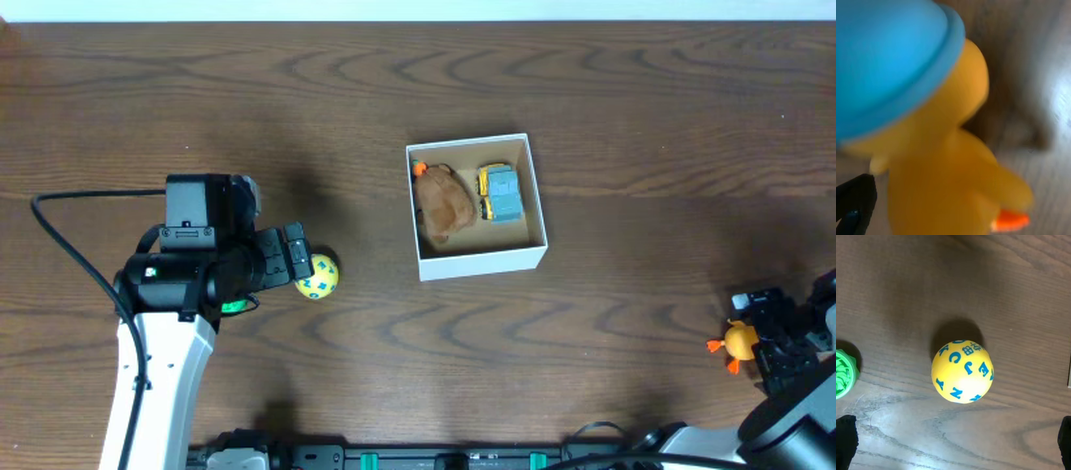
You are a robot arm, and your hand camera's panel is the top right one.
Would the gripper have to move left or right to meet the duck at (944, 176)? Left.
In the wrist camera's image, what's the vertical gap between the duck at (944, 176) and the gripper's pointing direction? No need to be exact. Up by 2cm.
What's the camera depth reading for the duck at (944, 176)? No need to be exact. 8cm.
